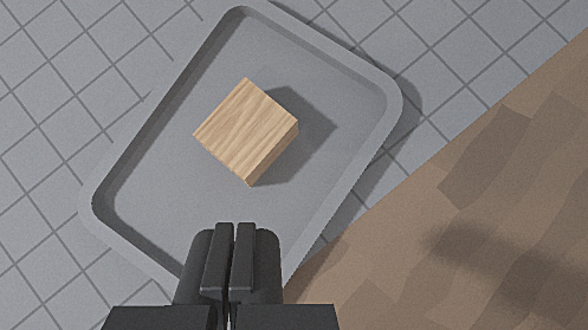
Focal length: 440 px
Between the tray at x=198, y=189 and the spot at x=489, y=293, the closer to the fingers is the tray at x=198, y=189.
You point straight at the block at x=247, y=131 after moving 0.0 in right and 0.6 in up.
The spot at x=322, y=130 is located 4.5 in from the end effector's fingertips.
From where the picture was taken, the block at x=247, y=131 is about 8.6 in away.
